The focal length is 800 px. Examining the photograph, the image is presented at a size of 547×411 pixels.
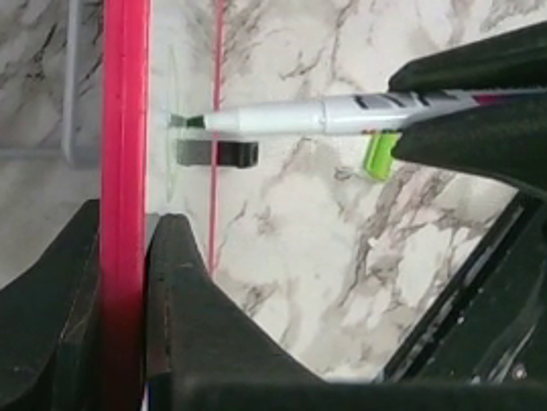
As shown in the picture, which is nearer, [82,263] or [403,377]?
[82,263]

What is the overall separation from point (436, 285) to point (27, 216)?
29.4cm

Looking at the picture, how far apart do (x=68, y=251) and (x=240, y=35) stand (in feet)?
1.077

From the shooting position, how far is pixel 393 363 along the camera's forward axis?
540 millimetres

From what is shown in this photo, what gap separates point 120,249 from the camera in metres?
0.104

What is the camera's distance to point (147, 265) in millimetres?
110

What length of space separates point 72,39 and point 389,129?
0.211 metres

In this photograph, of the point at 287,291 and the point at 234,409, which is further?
the point at 287,291

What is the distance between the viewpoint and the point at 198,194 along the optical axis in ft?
1.396

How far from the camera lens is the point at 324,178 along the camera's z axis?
18.82 inches

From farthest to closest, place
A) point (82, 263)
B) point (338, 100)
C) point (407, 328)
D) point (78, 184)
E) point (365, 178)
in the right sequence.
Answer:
1. point (407, 328)
2. point (365, 178)
3. point (78, 184)
4. point (338, 100)
5. point (82, 263)

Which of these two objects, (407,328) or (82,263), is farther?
(407,328)

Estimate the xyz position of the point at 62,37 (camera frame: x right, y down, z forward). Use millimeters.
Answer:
(-99, -79, 362)

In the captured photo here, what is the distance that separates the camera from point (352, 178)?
0.492 m

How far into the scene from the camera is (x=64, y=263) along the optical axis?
0.108m

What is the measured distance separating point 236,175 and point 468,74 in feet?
0.827

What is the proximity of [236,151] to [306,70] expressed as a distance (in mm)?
73

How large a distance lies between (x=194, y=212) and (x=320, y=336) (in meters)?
0.124

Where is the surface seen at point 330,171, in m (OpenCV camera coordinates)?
(0.032, -0.020, 0.480)

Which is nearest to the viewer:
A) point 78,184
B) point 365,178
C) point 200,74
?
point 78,184

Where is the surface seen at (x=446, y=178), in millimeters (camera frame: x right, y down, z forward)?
(112, -19, 543)

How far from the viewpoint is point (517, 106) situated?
18.8cm

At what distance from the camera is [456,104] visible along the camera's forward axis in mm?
196
